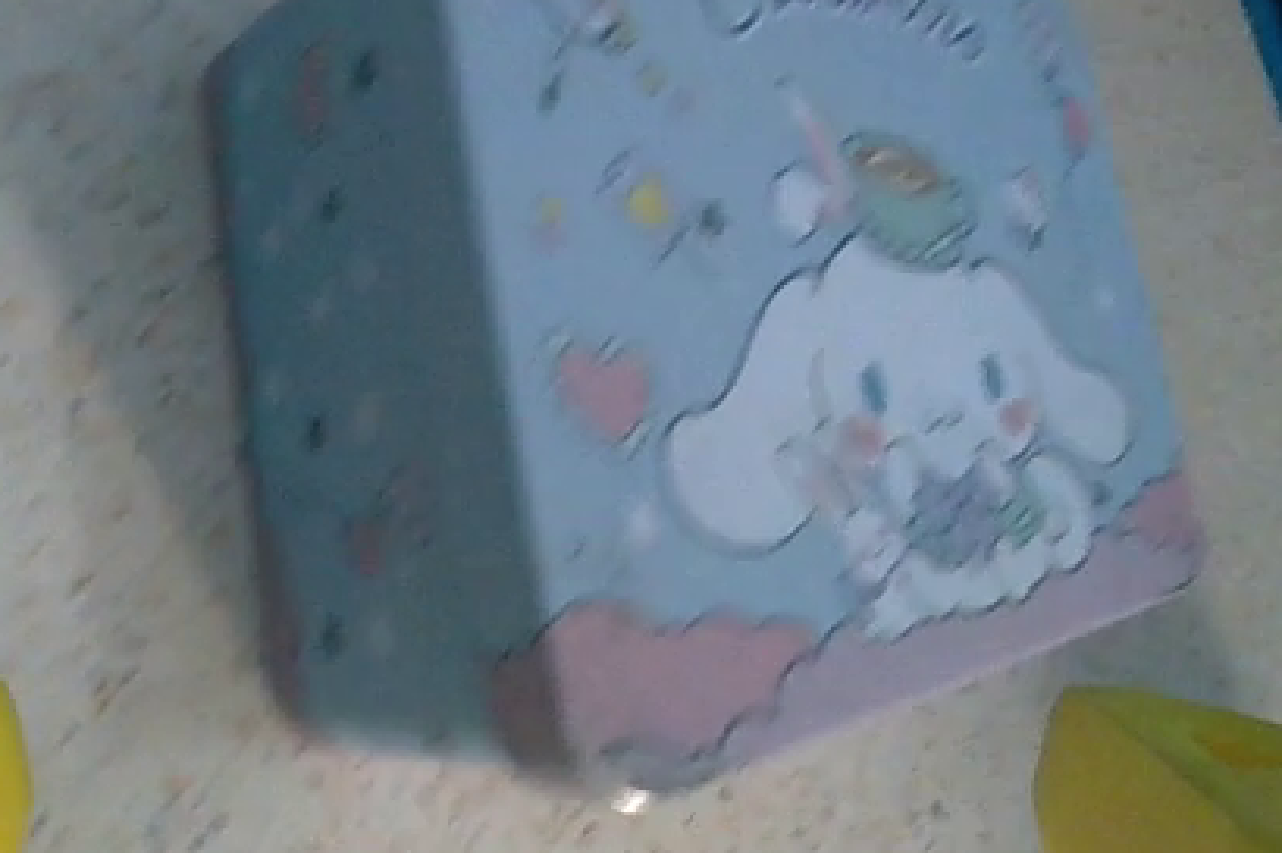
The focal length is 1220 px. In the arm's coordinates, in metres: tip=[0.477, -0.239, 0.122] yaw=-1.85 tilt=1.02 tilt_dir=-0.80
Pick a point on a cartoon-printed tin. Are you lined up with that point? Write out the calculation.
Cartoon-printed tin: at (709, 409)
Going straight down, the gripper lands at: (54, 740)
Error right in the picture ≈ 0.058 m
Error up in the picture ≈ 0.042 m
Picture right, in the arm's axes = (cos(yaw), sin(yaw)) = (cos(-1.85), sin(-1.85)) = (-0.276, -0.961)
Picture up, in the arm's axes = (-sin(yaw), cos(yaw)) = (0.961, -0.276)
Move = error right · picture right + error up · picture up = 0.058 · (-0.276, -0.961) + 0.042 · (0.961, -0.276) = (0.024, -0.067) m
Goal = tip + move = (0.477, -0.239) + (0.024, -0.067) = (0.501, -0.306) m
Length of the move = √(0.024² + (-0.067)²) = 0.071 m
Lined up (within 0.02 m)? 0.071 ≥ 0.02, so no
